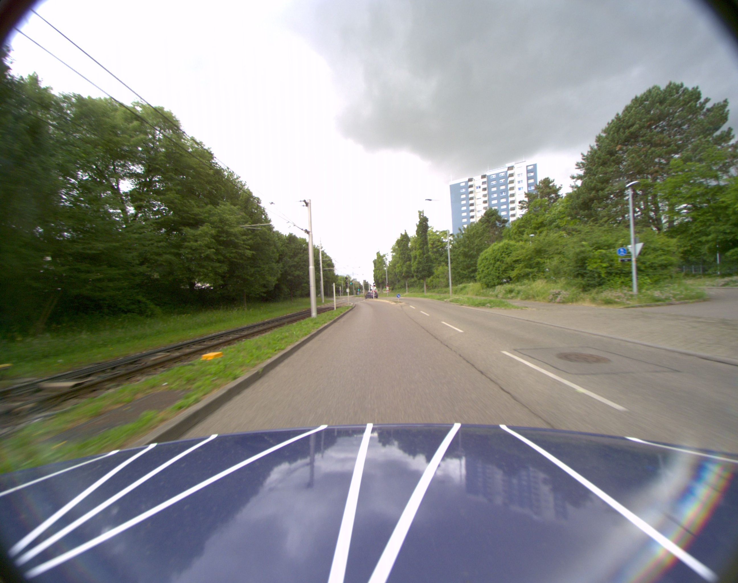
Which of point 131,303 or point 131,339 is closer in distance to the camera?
point 131,339

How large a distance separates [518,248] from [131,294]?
3299 centimetres

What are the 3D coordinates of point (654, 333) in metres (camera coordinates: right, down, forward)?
(8.30, 1.13, 7.58)

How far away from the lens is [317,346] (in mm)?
8353

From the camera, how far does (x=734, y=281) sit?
58.3 feet

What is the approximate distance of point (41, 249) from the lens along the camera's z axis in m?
12.2

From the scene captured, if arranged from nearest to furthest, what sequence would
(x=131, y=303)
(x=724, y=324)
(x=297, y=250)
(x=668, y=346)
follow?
(x=668, y=346)
(x=724, y=324)
(x=131, y=303)
(x=297, y=250)

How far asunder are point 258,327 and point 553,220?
1758 inches

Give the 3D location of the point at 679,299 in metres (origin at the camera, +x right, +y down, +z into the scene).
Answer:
(15.13, 0.26, 12.68)

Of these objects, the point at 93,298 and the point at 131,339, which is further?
the point at 93,298

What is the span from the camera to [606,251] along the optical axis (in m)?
14.6

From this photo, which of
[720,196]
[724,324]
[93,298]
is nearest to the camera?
[724,324]

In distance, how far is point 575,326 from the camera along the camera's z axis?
9201 mm

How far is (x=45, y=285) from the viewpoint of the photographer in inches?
534

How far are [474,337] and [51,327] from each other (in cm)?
2096

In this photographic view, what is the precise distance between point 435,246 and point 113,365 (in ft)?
169

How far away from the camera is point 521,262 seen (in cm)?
2566

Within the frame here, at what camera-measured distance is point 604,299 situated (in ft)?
44.7

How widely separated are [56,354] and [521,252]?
29417 mm

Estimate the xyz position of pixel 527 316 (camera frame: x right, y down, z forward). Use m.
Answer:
(7.58, 1.06, 12.51)

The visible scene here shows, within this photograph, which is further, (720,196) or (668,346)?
(720,196)

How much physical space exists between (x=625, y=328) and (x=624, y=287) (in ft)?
26.0

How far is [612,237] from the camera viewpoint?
14723mm
